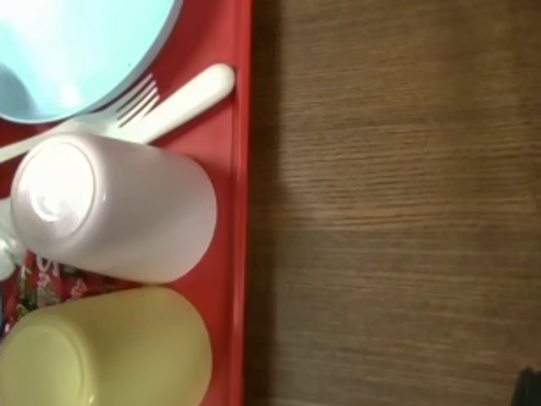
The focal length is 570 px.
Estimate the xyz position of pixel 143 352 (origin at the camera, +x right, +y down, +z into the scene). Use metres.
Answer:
(-0.056, 0.066, 0.250)

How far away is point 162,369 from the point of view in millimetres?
259

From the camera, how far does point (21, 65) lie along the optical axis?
37.3cm

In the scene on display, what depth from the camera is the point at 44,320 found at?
9.15 inches

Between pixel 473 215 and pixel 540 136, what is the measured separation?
0.045 metres

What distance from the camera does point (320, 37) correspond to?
0.989ft

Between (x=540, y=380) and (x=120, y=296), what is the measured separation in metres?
0.218

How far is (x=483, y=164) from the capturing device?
0.862ft

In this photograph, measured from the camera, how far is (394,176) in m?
0.277

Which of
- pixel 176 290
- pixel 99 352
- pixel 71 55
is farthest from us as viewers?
pixel 71 55

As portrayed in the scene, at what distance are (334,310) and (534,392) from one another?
18.8 centimetres

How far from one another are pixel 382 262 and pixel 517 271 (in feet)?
0.192

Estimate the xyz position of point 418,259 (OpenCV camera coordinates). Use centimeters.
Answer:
(6.8, 2.6, 26.8)

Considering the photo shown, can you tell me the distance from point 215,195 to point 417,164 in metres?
0.105

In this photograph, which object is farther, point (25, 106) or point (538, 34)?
point (25, 106)

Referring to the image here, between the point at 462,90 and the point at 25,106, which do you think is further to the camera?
the point at 25,106

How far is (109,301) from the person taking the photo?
0.262 m

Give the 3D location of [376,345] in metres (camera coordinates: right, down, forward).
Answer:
(0.049, 0.066, 0.269)

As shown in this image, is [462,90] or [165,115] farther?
[165,115]

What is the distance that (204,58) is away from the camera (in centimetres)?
32.3

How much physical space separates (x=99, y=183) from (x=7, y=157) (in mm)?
145

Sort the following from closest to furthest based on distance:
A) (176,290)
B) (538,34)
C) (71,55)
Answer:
(538,34), (176,290), (71,55)

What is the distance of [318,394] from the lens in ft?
0.904
